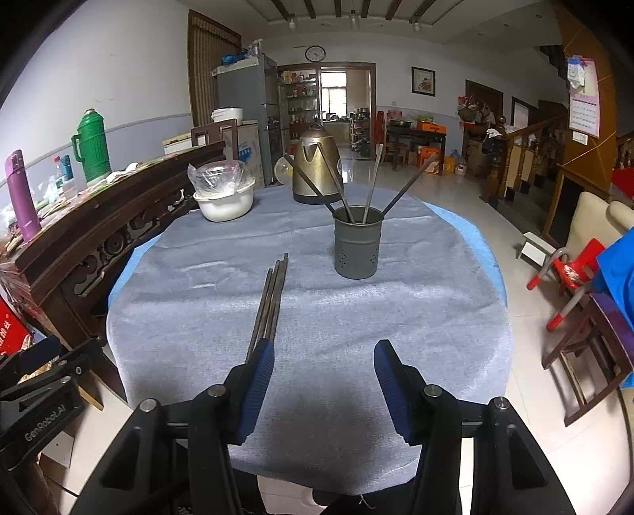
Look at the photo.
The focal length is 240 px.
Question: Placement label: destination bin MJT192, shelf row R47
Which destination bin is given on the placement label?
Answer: The destination bin is MJT192.

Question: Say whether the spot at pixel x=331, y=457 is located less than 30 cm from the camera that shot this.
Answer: Yes

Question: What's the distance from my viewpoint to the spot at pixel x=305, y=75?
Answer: The camera sees the spot at pixel x=305, y=75 at a depth of 334.1 cm.

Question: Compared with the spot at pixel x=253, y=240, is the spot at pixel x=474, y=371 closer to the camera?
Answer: Yes

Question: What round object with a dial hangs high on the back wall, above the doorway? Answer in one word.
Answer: Clock

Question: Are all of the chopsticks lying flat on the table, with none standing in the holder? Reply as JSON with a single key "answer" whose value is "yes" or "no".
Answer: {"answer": "no"}

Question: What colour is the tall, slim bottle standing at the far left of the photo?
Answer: The tall, slim bottle is purple.

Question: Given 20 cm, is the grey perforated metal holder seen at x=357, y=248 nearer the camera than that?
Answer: No

